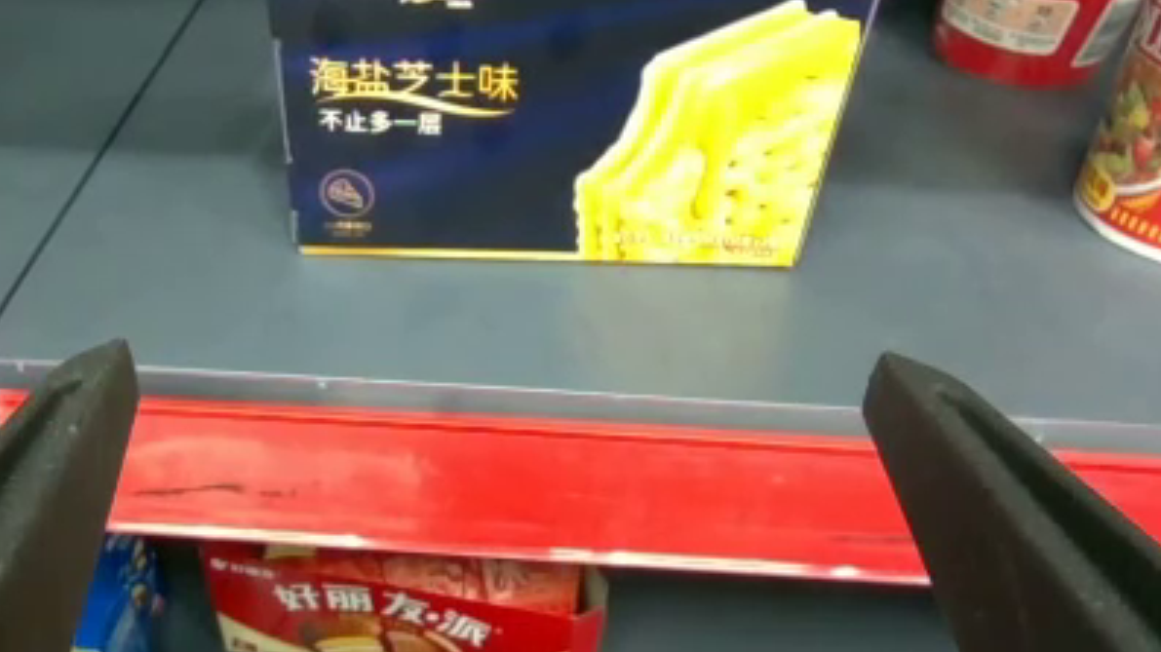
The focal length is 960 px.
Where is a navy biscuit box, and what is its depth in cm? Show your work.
Location: (577, 71)
Edges: (279, 74), (855, 74)
Apparent span = 855 - 279 = 576 px
Physical span ~ 16.8 cm
Depth = focal length * physical span / apparent span = 960 * 16.8 / 576 = 28.0 cm
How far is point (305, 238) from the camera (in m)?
0.314
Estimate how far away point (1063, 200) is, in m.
0.351
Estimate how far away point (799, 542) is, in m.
0.270
